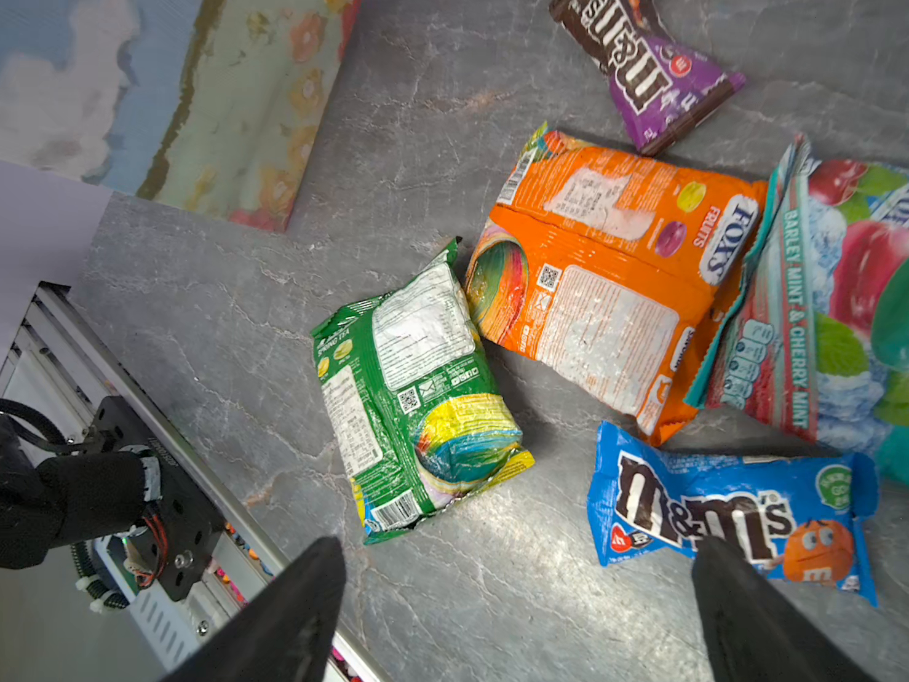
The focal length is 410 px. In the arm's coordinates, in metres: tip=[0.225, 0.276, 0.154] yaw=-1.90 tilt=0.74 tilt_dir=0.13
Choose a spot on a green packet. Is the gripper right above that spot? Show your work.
Green packet: pixel (427, 431)
Where the gripper would land: (604, 483)
Error right in the picture ≈ -0.098 m
Error up in the picture ≈ 0.021 m
Picture right, in the arm's axes = (cos(yaw), sin(yaw)) = (cos(-1.90), sin(-1.90)) = (-0.323, -0.946)
Picture up, in the arm's axes = (-sin(yaw), cos(yaw)) = (0.946, -0.323)
Move = error right · picture right + error up · picture up = -0.098 · (-0.323, -0.946) + 0.021 · (0.946, -0.323) = (0.052, 0.086) m
New position = tip + move = (0.225, 0.276) + (0.052, 0.086) = (0.277, 0.362) m
Distance to move = √(0.052² + 0.086²) = 0.100 m
Lined up (within 0.02 m)? 0.100 ≥ 0.02, so no
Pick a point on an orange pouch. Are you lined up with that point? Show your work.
Orange pouch: pixel (615, 233)
Where the gripper would land: (604, 483)
Error right in the picture ≈ 0.011 m
Error up in the picture ≈ 0.115 m
Picture right, in the arm's axes = (cos(yaw), sin(yaw)) = (cos(-1.90), sin(-1.90)) = (-0.323, -0.946)
Picture up, in the arm's axes = (-sin(yaw), cos(yaw)) = (0.946, -0.323)
Move = error right · picture right + error up · picture up = 0.011 · (-0.323, -0.946) + 0.115 · (0.946, -0.323) = (0.105, -0.048) m
New position = tip + move = (0.225, 0.276) + (0.105, -0.048) = (0.330, 0.228) m
Distance to move = √(0.105² + (-0.048)²) = 0.115 m
Lined up (within 0.02 m)? 0.115 ≥ 0.02, so no
